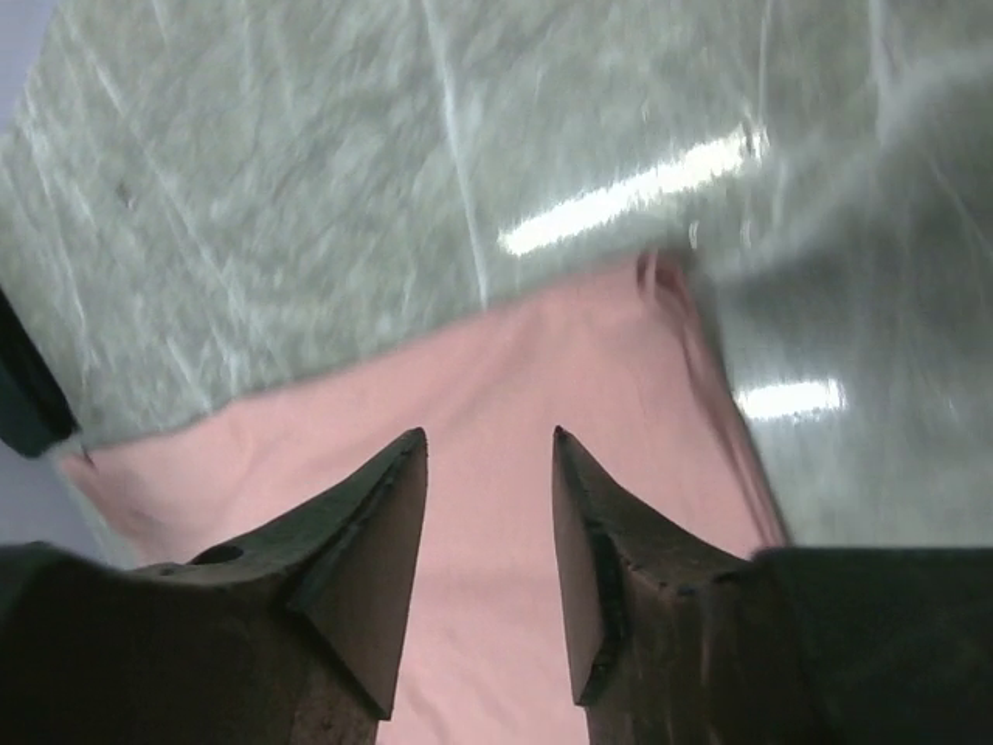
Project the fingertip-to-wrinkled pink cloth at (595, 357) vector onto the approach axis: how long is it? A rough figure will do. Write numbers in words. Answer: Five centimetres.
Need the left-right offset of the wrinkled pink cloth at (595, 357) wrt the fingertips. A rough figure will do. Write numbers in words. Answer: Right: three centimetres.
